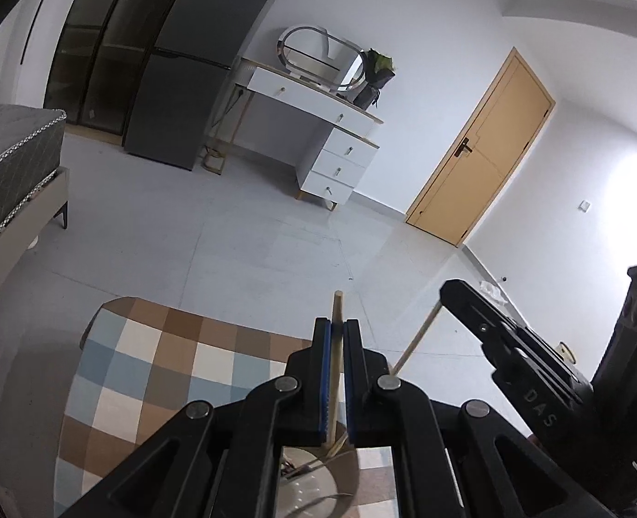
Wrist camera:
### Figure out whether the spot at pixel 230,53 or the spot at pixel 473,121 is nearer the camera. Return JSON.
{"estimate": "spot at pixel 230,53"}

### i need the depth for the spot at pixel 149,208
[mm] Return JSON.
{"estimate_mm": 1102}

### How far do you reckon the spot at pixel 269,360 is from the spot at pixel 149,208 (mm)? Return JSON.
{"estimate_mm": 1022}

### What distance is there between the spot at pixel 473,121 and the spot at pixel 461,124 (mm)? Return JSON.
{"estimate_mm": 147}

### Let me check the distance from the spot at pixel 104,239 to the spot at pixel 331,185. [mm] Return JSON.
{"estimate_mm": 1378}

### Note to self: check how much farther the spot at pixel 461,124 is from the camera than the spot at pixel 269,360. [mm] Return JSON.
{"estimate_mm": 1631}

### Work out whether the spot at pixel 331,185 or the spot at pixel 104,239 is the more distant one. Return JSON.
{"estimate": "spot at pixel 331,185"}

